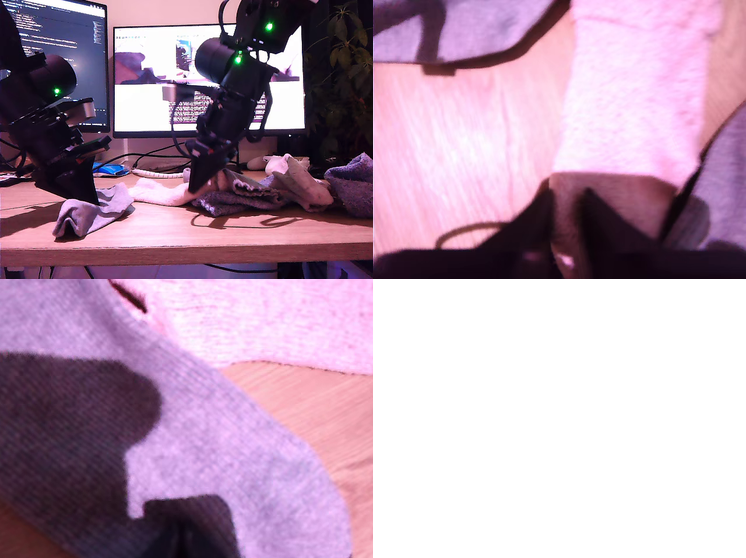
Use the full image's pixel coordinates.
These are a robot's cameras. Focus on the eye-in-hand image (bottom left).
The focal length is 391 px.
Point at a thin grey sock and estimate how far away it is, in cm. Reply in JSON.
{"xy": [232, 427], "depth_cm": 13.8}
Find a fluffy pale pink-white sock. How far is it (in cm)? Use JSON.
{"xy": [302, 299], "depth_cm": 15.8}
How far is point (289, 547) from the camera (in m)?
0.138
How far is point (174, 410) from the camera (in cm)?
13.6
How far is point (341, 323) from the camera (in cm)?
15.9
